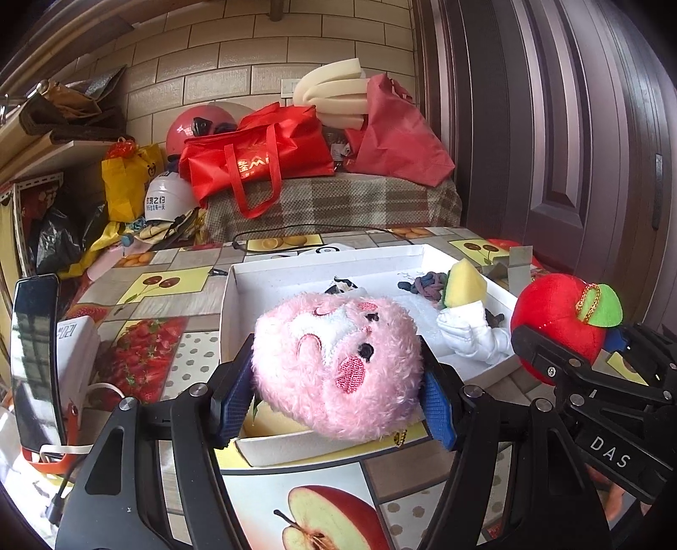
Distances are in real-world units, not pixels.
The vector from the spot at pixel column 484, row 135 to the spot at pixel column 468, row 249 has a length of 441 millimeters.
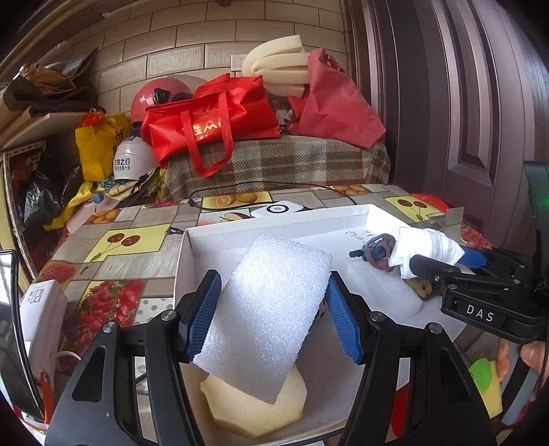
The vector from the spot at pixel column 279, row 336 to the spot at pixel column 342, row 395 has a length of 87 millimeters.
